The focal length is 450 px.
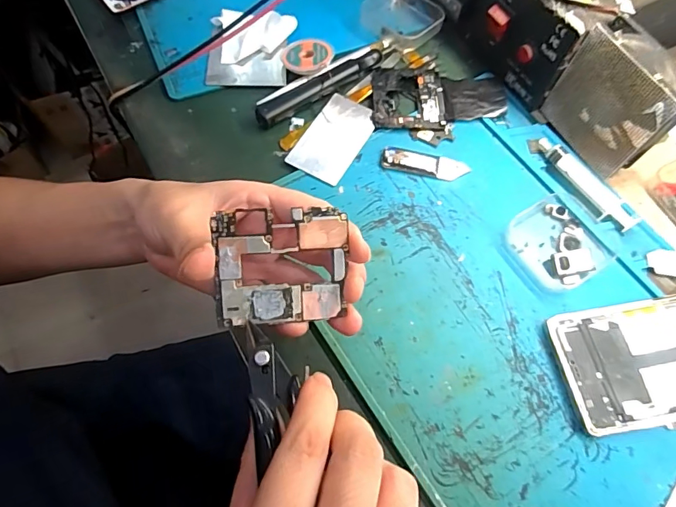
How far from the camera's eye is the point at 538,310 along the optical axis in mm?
303

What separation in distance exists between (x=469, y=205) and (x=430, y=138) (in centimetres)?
6.7

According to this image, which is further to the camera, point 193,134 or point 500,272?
point 193,134

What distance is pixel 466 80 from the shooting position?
389 mm

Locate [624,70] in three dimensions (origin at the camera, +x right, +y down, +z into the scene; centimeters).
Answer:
(18.8, -12.0, 29.4)

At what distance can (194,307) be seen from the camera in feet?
3.613

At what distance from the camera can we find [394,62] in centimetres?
40.5

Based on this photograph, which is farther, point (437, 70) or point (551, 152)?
point (437, 70)

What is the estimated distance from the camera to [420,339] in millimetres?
293

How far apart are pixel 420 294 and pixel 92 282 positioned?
1.006 m

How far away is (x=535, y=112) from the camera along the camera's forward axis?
1.219 ft

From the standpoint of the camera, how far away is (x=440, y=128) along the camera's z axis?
0.366 m

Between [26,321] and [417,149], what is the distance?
1063 mm

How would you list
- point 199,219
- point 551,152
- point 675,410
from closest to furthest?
point 199,219 < point 675,410 < point 551,152

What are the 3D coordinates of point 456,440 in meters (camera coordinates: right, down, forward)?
(0.072, 0.113, 0.266)

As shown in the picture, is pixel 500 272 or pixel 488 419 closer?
pixel 488 419

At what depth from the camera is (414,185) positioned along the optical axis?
345mm

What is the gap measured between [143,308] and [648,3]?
108.0cm

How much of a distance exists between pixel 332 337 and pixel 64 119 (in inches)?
44.79

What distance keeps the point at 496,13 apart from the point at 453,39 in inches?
2.69

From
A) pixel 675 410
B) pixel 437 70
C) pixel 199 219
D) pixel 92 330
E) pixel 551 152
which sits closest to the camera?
pixel 199 219

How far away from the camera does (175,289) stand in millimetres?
1103

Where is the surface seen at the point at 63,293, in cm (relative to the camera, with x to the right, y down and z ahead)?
(-64.9, 9.5, 106.6)
